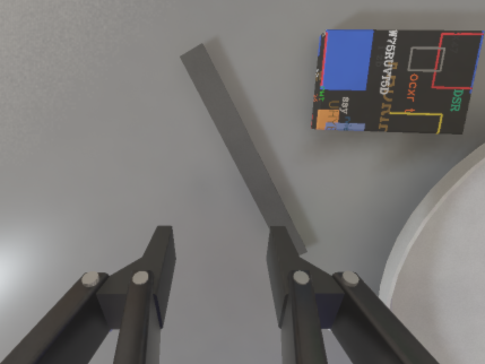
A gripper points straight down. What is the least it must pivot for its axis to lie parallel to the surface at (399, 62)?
90 degrees.
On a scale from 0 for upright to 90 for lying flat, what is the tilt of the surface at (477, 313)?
90 degrees.
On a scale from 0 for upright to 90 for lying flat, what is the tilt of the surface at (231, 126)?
90 degrees.
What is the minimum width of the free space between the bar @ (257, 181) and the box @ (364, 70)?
0.030 meters.
